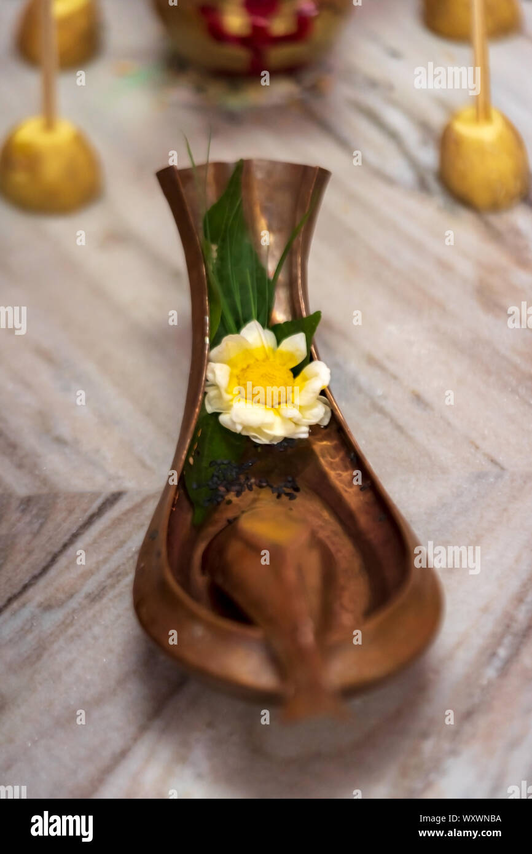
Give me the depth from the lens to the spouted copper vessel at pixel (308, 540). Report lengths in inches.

16.9in

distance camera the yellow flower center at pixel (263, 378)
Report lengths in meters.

0.467m

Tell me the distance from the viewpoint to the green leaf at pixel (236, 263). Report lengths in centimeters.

49.5cm

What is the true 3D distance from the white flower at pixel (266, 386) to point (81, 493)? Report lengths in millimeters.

81mm

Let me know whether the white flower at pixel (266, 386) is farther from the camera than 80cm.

no

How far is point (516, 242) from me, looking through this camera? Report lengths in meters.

0.577m

